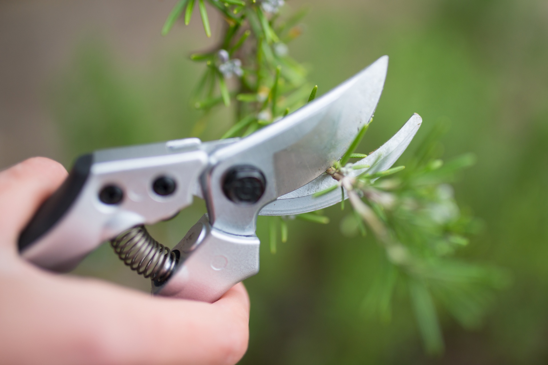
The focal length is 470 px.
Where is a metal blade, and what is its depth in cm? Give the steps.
Location: (294, 148)
Edges: (210, 213), (386, 69)
Apparent size = √((386 - 210)² + (213 - 69)²) = 227 px
Actual size ≈ 7.9 cm
Distance from the camera = focal length × actual size / apparent size = 470 × 7.9 / 227 = 16.4 cm
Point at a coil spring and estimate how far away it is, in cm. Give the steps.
Location: (144, 254)
Edges: (118, 236), (172, 272)
Apparent size = √((172 - 118)² + (272 - 236)²) = 65 px
Actual size ≈ 2.3 cm
Distance from the camera = focal length × actual size / apparent size = 470 × 2.3 / 65 = 16.6 cm
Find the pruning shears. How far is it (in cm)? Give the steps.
Location: (210, 179)
Edges: (27, 258), (418, 116)
Apparent size = √((418 - 27)² + (258 - 116)²) = 416 px
Actual size ≈ 14.4 cm
Distance from the camera = focal length × actual size / apparent size = 470 × 14.4 / 416 = 16.3 cm
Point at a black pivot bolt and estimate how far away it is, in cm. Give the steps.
Location: (244, 184)
Edges: (222, 184), (266, 184)
Apparent size = 266 - 222 = 44 px
Actual size ≈ 1.5 cm
Distance from the camera = focal length × actual size / apparent size = 470 × 1.5 / 44 = 16.0 cm
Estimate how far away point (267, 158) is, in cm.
16.1
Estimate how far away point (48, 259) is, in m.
0.15
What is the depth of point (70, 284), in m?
0.14
